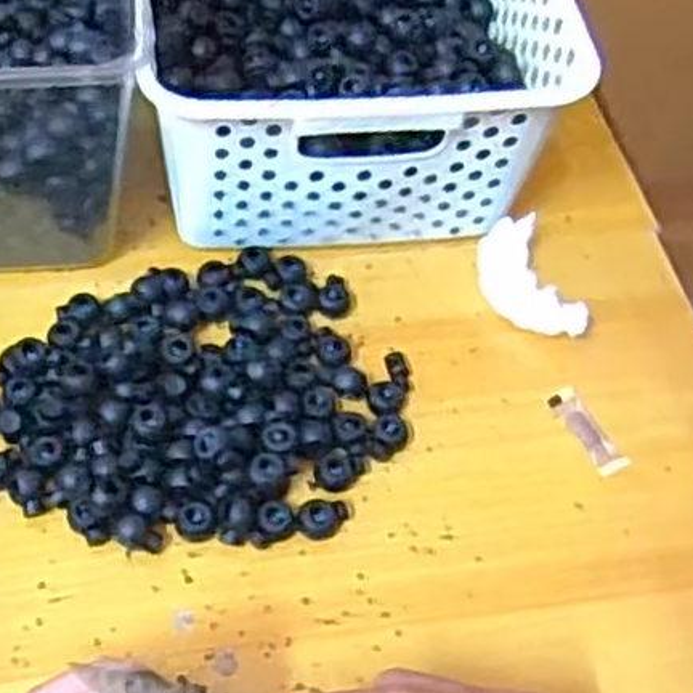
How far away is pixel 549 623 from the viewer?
1.504 ft

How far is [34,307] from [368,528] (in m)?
0.20

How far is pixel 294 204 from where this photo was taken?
1.700 feet

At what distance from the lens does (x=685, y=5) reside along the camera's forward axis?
34.66 inches

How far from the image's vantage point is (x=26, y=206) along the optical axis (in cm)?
51.0

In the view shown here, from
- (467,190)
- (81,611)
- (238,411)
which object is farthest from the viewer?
(467,190)

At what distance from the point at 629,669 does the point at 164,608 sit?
0.637 ft

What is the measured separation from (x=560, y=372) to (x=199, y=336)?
0.18 metres

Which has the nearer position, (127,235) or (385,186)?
(385,186)

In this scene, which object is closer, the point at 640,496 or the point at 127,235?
the point at 640,496

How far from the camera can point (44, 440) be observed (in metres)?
0.46

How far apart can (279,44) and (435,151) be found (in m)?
0.11

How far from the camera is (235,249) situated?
53.9 centimetres

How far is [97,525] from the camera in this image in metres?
0.45

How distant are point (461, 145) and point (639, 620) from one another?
0.23m

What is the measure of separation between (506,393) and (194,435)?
0.15 m

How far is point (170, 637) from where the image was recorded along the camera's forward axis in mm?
433

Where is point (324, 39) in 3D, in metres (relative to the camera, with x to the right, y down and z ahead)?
(-0.012, -0.162, 0.566)

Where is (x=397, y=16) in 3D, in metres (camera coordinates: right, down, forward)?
(0.026, -0.177, 0.578)

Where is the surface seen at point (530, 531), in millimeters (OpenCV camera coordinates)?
(81, 82, 481)

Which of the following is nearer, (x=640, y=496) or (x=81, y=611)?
(x=81, y=611)

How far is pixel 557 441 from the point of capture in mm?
505

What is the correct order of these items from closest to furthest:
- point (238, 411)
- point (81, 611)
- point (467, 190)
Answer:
1. point (81, 611)
2. point (238, 411)
3. point (467, 190)
